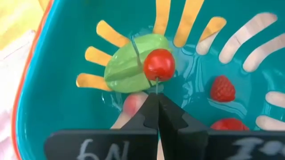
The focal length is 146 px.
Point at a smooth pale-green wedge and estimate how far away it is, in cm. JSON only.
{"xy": [130, 69], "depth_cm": 13.9}
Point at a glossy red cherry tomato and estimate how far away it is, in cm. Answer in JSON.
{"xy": [159, 65], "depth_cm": 10.9}
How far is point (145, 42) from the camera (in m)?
0.139
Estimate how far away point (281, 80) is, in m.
0.141
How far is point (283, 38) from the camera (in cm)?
12.9
